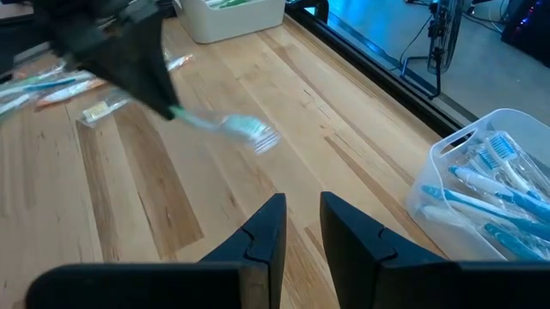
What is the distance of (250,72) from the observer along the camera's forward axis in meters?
0.44

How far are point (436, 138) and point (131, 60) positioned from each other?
0.36 meters

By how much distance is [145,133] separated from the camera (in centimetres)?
34.9

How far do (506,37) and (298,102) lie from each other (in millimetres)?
2767

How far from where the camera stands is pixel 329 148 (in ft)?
1.13

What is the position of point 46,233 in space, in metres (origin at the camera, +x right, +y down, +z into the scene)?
(-0.224, 0.076, 0.263)

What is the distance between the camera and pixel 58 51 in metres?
0.17

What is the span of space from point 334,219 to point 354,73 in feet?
1.33

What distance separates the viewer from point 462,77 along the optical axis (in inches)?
76.43

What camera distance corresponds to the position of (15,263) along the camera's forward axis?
9.65 inches

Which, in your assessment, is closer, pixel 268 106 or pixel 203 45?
pixel 268 106

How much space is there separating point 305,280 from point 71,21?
0.850 feet

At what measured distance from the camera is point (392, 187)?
0.31m

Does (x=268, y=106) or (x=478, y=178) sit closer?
(x=478, y=178)

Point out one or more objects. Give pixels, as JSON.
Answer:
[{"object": "toothbrush", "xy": [233, 125]}]

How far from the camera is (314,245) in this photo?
26.8 cm

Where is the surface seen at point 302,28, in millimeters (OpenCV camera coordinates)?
(43, -241, 531)

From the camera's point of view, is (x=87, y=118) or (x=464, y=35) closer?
(x=87, y=118)
